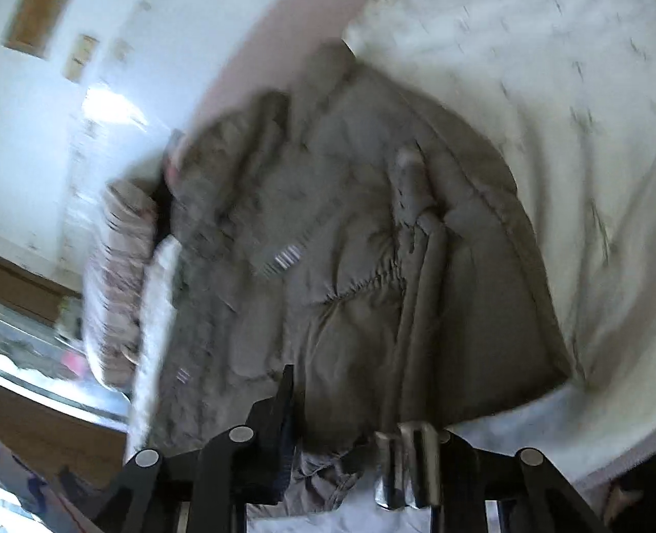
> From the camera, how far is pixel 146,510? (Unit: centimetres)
Maybe 4.3 cm.
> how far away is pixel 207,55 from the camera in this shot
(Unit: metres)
Looks like 0.770 m.
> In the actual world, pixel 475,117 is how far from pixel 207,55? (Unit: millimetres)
Estimated: 955 mm.
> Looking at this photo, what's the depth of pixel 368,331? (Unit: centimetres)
Maybe 10.8 cm.
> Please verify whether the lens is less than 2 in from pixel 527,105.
No
